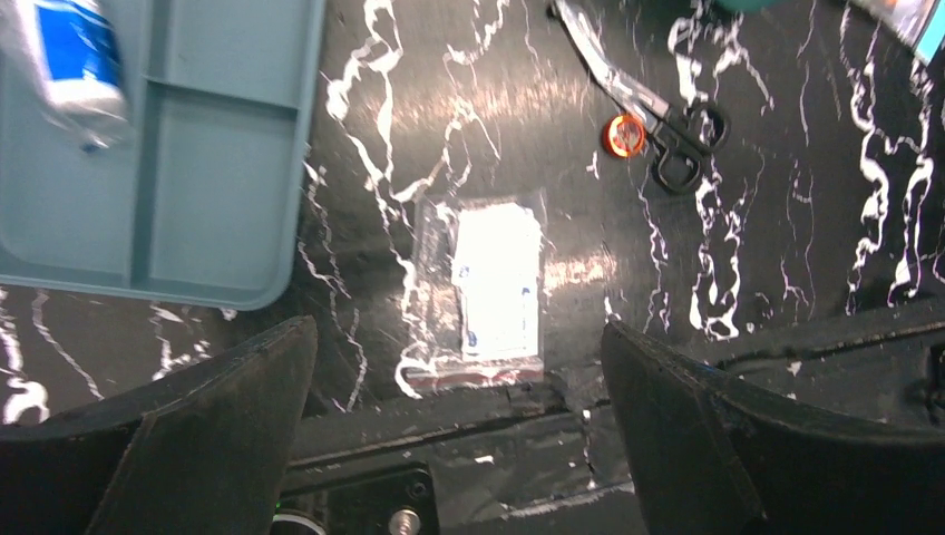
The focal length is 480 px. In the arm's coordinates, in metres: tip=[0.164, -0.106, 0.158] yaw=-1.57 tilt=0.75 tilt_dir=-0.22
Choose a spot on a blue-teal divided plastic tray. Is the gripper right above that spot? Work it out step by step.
Blue-teal divided plastic tray: at (155, 217)
Going straight down, the gripper lands at: (410, 265)
Gap right in the image: about -0.139 m
Gap up in the image: about 0.030 m
Image right, in the arm's axes = (cos(yaw), sin(yaw)) = (cos(-1.57), sin(-1.57)) = (0.001, -1.000)
Image up, in the arm's axes = (-sin(yaw), cos(yaw)) = (1.000, 0.001)
Move = gap right * image right + gap up * image up = -0.139 * (0.001, -1.000) + 0.030 * (1.000, 0.001) = (0.030, 0.139) m
Goal = tip + move = (0.164, -0.106) + (0.030, 0.139) = (0.194, 0.033) m
Length of the move = sqrt(0.030^2 + 0.139^2) = 0.142 m
Lined up (within 0.02 m)? 0.142 >= 0.02, so no
